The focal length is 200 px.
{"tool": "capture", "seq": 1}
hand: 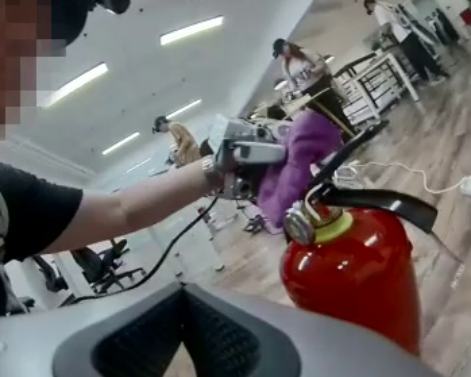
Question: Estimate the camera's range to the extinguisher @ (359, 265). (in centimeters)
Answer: Approximately 16.0 centimetres.

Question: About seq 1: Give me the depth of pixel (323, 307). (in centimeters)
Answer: The depth is 16.9 centimetres.

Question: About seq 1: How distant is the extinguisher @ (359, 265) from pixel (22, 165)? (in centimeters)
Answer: Around 486.5 centimetres, point to point.

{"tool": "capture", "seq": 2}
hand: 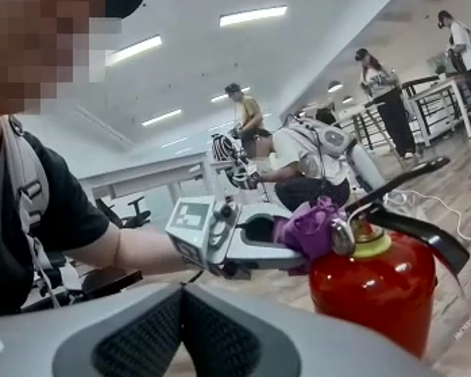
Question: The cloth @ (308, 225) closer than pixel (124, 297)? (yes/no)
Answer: No

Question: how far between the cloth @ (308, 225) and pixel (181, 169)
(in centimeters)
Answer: It comes to 106.1 centimetres.

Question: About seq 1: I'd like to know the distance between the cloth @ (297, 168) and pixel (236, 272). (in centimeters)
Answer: Close to 102.0 centimetres.

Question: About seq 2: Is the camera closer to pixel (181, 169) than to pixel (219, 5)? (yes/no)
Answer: Yes

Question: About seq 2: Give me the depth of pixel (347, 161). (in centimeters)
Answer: About 128.1 centimetres.

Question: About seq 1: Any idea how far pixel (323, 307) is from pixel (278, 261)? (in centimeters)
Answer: About 91.4 centimetres apart.

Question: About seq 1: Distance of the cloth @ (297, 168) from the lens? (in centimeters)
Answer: Maybe 26.0 centimetres.

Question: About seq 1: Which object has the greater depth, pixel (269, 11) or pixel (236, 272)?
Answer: My answer is pixel (269, 11).

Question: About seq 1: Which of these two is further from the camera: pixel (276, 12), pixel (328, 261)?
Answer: Pixel (276, 12) sits farther back.

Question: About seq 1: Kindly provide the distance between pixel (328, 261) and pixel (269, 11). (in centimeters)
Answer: I get 510.3 centimetres.

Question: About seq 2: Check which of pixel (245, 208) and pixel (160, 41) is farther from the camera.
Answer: Pixel (160, 41) is the farther one.

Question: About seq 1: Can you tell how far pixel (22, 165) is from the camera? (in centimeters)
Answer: That's 260.8 centimetres.

